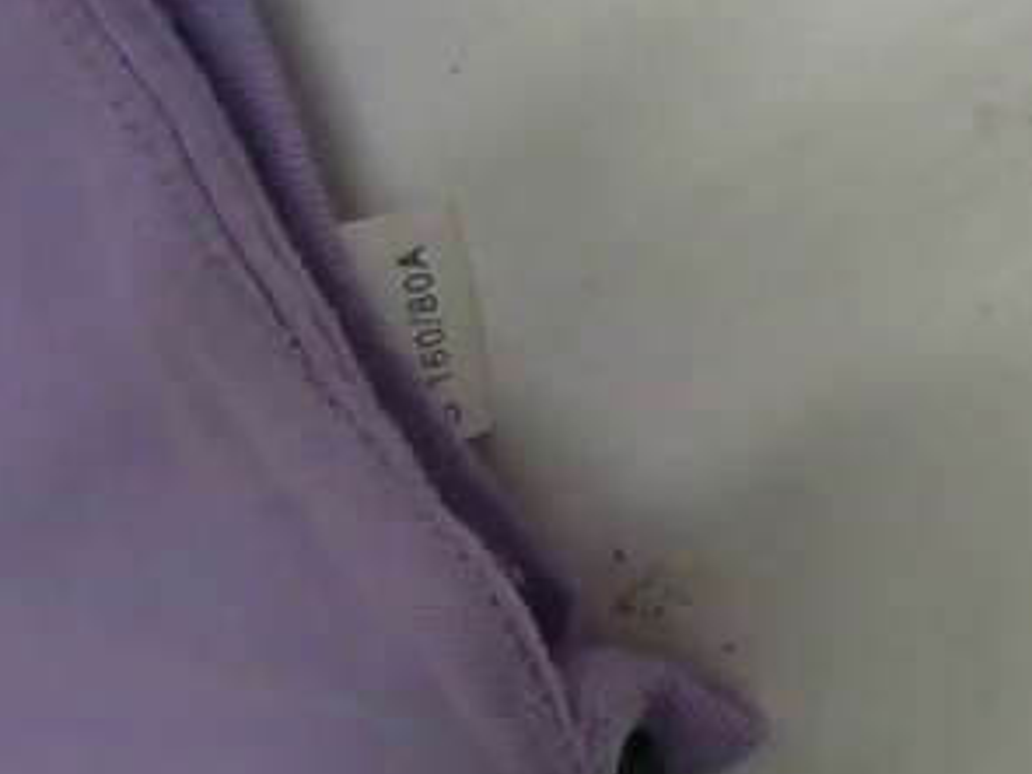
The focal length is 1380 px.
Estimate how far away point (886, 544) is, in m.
0.140
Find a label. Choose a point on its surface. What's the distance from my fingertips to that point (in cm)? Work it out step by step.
Where the fingertips would meet: at (596, 769), depth ≈ 14.9 cm
Label: at (407, 253), depth ≈ 13.8 cm
Ahead = object depth - fingertip depth = 13.8 - 14.9 = -1.1 cm
Right of the fingertips ≈ -1.9 cm
Down from the fingertips ≈ -5.3 cm
Distance = √(ahead² + right² + down²) = √((-1.1)² + (-1.9)² + (-5.3)²) = 5.7 cm
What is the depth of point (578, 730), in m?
0.143
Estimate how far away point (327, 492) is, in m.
0.147
